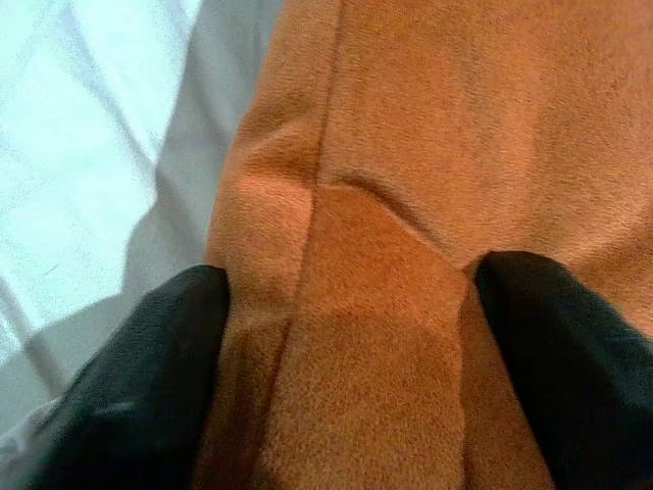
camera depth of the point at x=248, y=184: 93 millimeters
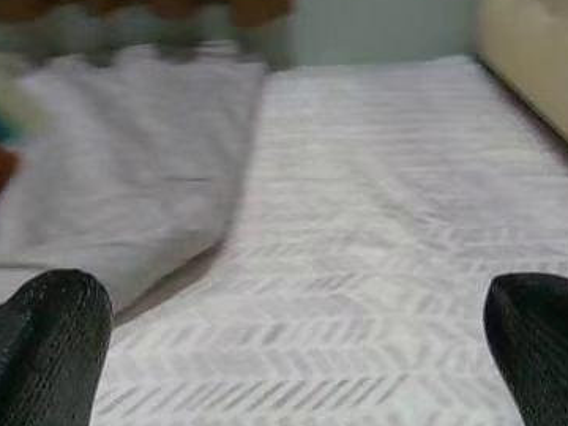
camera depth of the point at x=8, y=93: 353 millimeters
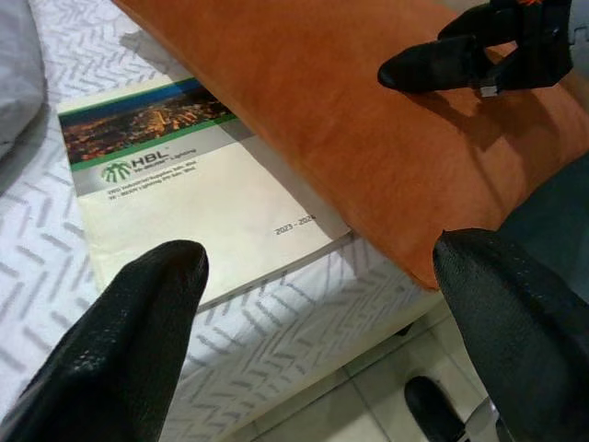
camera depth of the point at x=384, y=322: 469 millimeters
